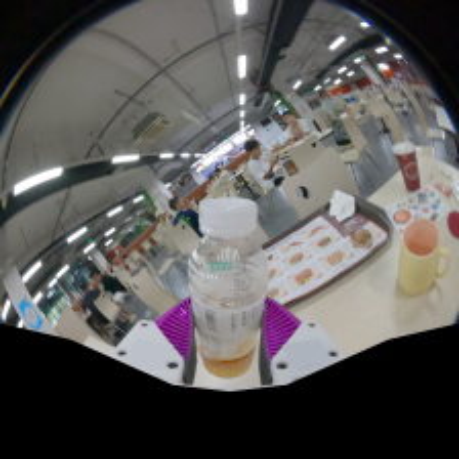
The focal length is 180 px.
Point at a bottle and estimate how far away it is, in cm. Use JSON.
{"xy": [228, 269], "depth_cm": 9.7}
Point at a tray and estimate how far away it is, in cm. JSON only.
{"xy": [376, 214], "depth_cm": 32.4}
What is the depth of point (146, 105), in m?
3.325
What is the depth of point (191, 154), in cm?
761.8
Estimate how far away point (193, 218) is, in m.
2.332
